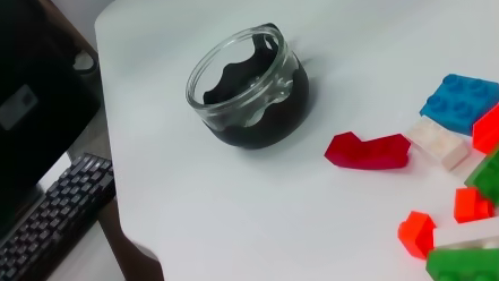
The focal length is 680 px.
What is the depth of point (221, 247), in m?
0.406
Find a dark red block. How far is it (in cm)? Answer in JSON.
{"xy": [381, 153], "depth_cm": 38.0}
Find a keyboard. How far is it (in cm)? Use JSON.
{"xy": [17, 266], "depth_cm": 83.6}
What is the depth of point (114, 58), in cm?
68.9
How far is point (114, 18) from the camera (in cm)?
76.7
